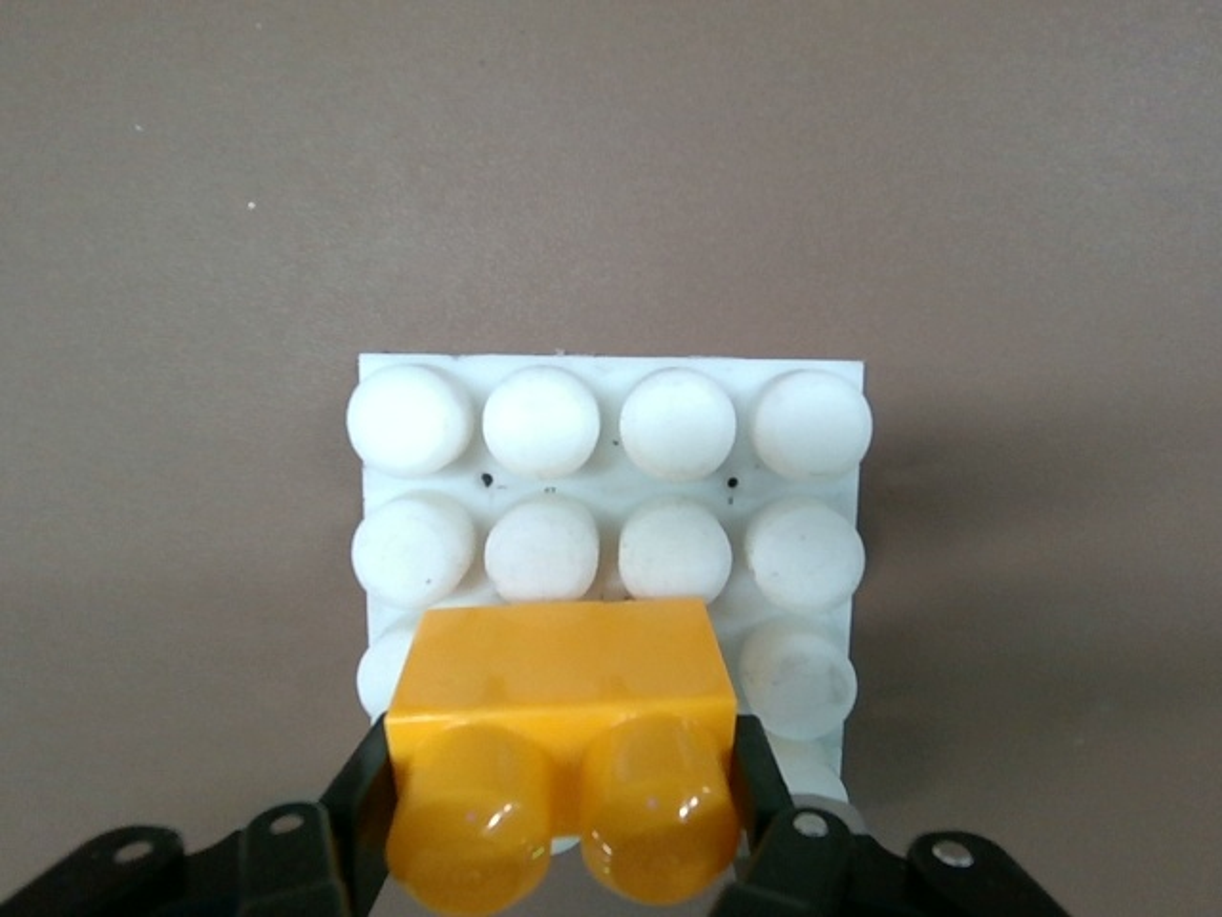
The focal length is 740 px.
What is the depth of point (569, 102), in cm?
18.3
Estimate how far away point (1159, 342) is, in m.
0.190
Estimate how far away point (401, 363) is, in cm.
18.7
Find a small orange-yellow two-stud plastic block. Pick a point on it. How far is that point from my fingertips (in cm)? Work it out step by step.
Where the fingertips would meet: at (570, 747), depth ≈ 16.4 cm
Small orange-yellow two-stud plastic block: at (548, 721), depth ≈ 13.0 cm
Ahead = object depth - fingertip depth = 13.0 - 16.4 = -3.4 cm
Right of the fingertips ≈ -0.2 cm
Down from the fingertips ≈ -1.7 cm
Total distance = √(ahead² + right² + down²) = √((-3.4)² + (-0.2)² + (-1.7)²) = 3.8 cm
